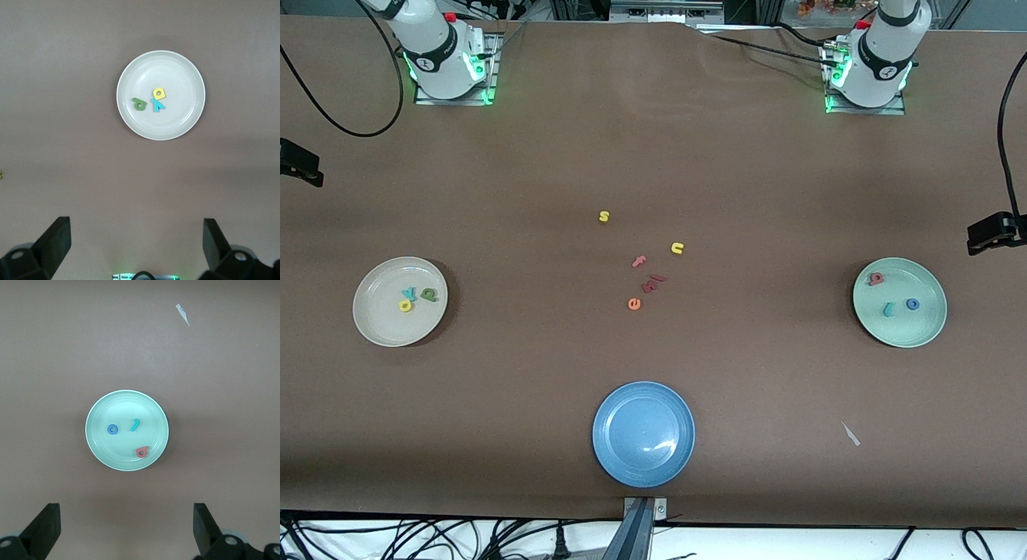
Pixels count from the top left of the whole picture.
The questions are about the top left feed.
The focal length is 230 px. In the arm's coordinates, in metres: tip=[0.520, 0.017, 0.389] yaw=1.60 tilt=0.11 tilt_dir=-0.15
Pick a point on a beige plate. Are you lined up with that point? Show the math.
Beige plate: at (182, 75)
Going straight down, the gripper lands at: (150, 130)
Offset right in the image ≈ 0.075 m
Offset up in the image ≈ 0.126 m
Image right, in the arm's axes = (cos(yaw), sin(yaw)) = (cos(1.60), sin(1.60)) = (-0.029, 1.000)
Image up, in the arm's axes = (-sin(yaw), cos(yaw)) = (-1.000, -0.029)
Move = offset right × image right + offset up × image up = 0.075 × (-0.029, 1.000) + 0.126 × (-1.000, -0.029) = (-0.128, 0.071) m
Goal = tip + move = (0.520, 0.017) + (-0.128, 0.071) = (0.392, 0.088) m
Distance to move = √((-0.128)² + 0.071²) = 0.146 m
Lined up (within 0.02 m)? 0.146 ≥ 0.02, so no
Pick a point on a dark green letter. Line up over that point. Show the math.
Dark green letter: at (138, 104)
Going straight down, the gripper lands at: (150, 130)
Offset right in the image ≈ -0.027 m
Offset up in the image ≈ 0.062 m
Image right, in the arm's axes = (cos(yaw), sin(yaw)) = (cos(1.60), sin(1.60)) = (-0.029, 1.000)
Image up, in the arm's axes = (-sin(yaw), cos(yaw)) = (-1.000, -0.029)
Move = offset right × image right + offset up × image up = -0.027 × (-0.029, 1.000) + 0.062 × (-1.000, -0.029) = (-0.061, -0.029) m
Goal = tip + move = (0.520, 0.017) + (-0.061, -0.029) = (0.459, -0.012) m
Distance to move = √((-0.061)² + (-0.029)²) = 0.068 m
Lined up to begin with (within 0.02 m)? 0.068 ≥ 0.02, so no
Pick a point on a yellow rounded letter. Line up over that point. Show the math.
Yellow rounded letter: at (159, 94)
Going straight down, the gripper lands at: (150, 130)
Offset right in the image ≈ 0.020 m
Offset up in the image ≈ 0.084 m
Image right, in the arm's axes = (cos(yaw), sin(yaw)) = (cos(1.60), sin(1.60)) = (-0.029, 1.000)
Image up, in the arm's axes = (-sin(yaw), cos(yaw)) = (-1.000, -0.029)
Move = offset right × image right + offset up × image up = 0.020 × (-0.029, 1.000) + 0.084 × (-1.000, -0.029) = (-0.085, 0.018) m
Goal = tip + move = (0.520, 0.017) + (-0.085, 0.018) = (0.435, 0.035) m
Distance to move = √((-0.085)² + 0.018²) = 0.087 m
Lined up to begin with (within 0.02 m)? 0.087 ≥ 0.02, so no
